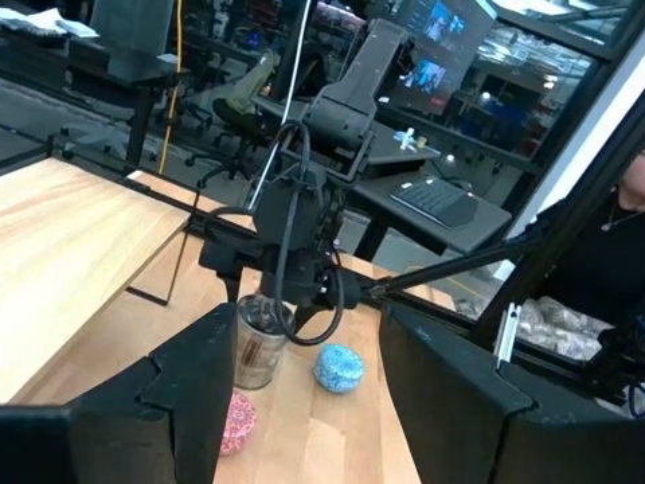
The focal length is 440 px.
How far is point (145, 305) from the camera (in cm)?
59.9
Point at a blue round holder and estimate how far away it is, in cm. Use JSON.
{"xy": [339, 369], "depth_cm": 56.1}
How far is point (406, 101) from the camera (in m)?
1.333
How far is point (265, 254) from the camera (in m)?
0.456
